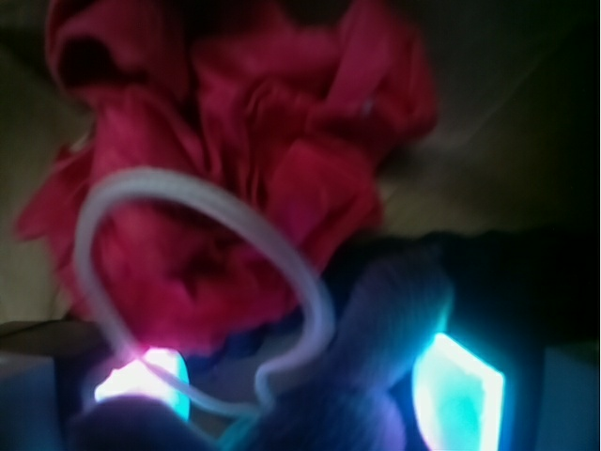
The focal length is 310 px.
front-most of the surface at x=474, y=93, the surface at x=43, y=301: the surface at x=474, y=93
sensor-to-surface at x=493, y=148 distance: 5.9 centimeters
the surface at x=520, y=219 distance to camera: 6.3 centimeters
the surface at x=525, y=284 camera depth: 6.3 centimeters
